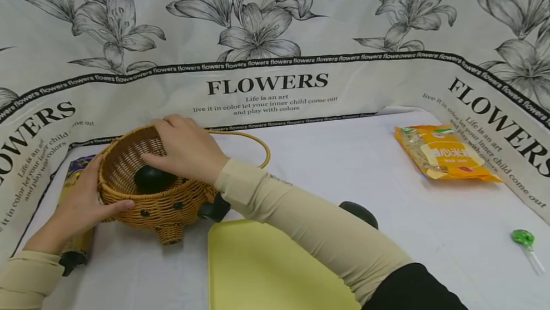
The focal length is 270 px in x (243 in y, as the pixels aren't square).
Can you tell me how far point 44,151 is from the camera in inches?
22.17

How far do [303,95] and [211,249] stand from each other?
46.6cm

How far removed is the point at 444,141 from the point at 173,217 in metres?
0.62

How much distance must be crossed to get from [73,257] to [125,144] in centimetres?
23.6

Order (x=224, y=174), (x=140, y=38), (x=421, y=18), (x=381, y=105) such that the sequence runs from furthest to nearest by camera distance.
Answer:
(x=381, y=105), (x=421, y=18), (x=140, y=38), (x=224, y=174)

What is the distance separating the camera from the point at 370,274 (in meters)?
0.28

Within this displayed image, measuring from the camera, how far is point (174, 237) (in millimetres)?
442

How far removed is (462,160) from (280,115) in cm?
43.2

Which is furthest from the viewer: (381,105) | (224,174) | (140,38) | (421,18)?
(381,105)

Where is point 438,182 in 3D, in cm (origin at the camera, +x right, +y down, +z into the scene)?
(35.2, 6.6, 61.5)

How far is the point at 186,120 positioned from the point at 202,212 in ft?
0.49

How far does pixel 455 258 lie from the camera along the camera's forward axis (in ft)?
1.62

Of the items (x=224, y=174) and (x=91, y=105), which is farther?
(x=91, y=105)

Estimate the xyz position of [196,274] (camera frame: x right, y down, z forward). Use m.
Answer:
(-0.137, 0.229, 0.464)

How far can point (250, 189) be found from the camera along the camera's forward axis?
0.31 metres

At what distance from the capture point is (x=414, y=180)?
62.1 centimetres

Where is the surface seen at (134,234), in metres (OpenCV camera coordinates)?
(-0.274, 0.172, 0.510)

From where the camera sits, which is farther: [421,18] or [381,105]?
[381,105]

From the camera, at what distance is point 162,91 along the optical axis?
0.62m

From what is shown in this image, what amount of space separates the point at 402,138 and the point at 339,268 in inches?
19.78

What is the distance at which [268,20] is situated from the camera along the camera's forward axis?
21.45 inches

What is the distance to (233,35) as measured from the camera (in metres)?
0.55

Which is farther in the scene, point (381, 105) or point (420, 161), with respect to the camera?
point (381, 105)
